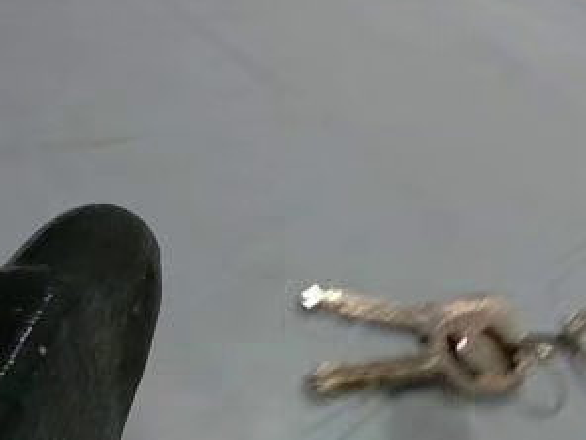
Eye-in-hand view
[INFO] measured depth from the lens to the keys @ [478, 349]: 19.6 centimetres
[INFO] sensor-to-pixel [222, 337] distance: 17.7 centimetres
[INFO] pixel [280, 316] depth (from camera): 18.8 centimetres
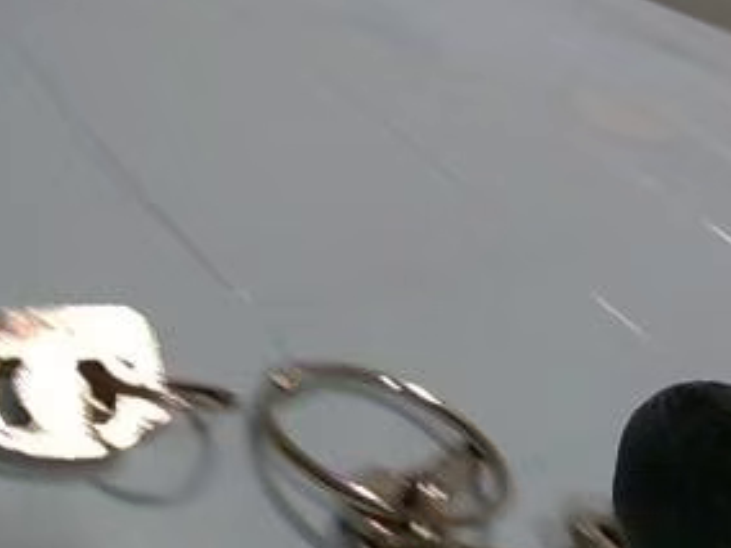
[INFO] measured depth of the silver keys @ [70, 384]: 15.6 centimetres
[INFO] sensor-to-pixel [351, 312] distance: 21.1 centimetres
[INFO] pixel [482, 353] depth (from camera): 21.8 centimetres
